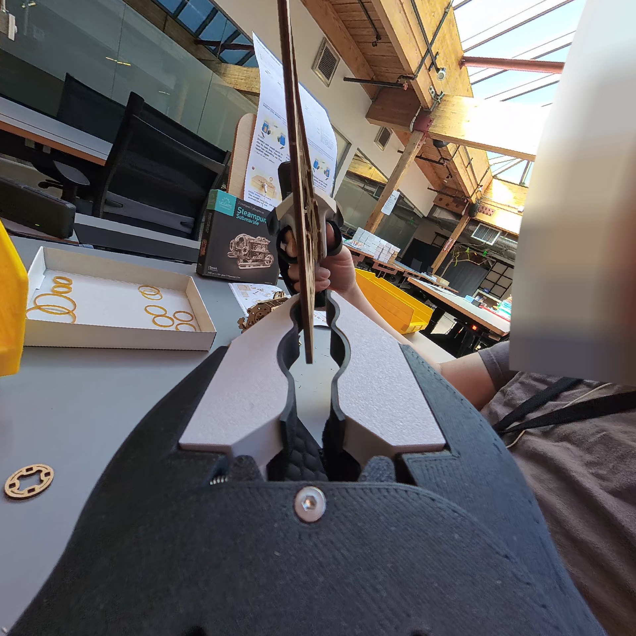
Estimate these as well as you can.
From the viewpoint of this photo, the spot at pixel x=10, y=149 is 1158 mm away.
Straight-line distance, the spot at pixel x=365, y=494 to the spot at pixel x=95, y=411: 275 mm.
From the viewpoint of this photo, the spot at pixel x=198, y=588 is 41 mm away.
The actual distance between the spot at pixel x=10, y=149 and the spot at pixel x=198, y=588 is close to 1891 mm.
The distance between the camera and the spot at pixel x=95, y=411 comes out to 231 mm.
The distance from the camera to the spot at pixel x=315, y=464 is 263 mm.
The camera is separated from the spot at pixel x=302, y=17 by 3657 mm.
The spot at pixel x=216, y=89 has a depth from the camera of 3518 mm.
